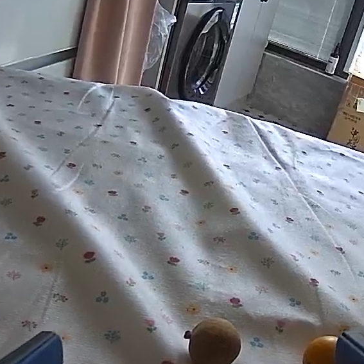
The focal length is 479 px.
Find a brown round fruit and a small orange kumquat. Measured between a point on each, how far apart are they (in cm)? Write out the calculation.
Brown round fruit: at (213, 345), depth ≈ 21.8 cm
Small orange kumquat: at (320, 357), depth ≈ 22.9 cm
Offset in the image plane ≈ 5.5 cm
Depth offset = 22.9 - 21.8 = 1.1 cm
Total distance = sqrt(offset in the image plane^2 + depth offset^2) = sqrt(5.5^2 + 1.1^2) = 5.6 cm
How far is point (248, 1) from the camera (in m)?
2.099
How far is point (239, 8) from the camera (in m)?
2.027
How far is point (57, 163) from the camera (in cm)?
34.9
